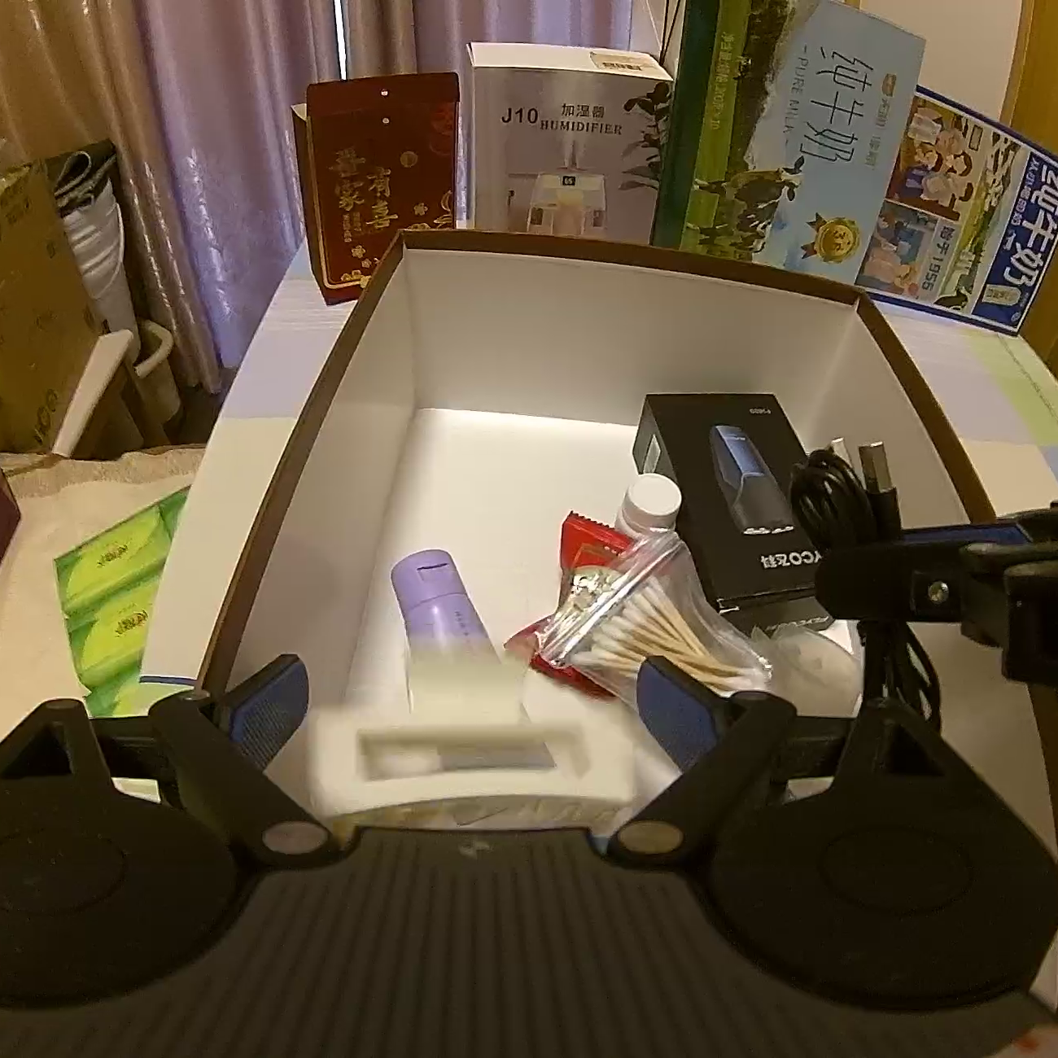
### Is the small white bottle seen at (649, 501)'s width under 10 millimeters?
no

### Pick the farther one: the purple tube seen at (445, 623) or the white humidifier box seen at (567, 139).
the white humidifier box

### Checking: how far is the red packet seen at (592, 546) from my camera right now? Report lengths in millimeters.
253 millimeters

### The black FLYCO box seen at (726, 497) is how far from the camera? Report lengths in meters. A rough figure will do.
0.26 meters

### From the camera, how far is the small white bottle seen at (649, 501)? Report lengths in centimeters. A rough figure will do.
25 centimeters

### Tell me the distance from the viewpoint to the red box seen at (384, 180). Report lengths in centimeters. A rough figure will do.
37 centimeters

